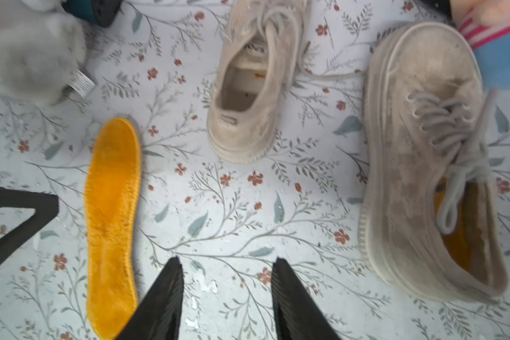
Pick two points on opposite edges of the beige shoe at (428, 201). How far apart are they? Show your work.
True size ≈ 23.2 cm
Edges: (415, 24), (436, 300)
Size in the image = √((436 - 415)² + (300 - 24)²) = 277 px
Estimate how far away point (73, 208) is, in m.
0.295
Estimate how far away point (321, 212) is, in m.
0.248
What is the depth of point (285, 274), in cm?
8.2
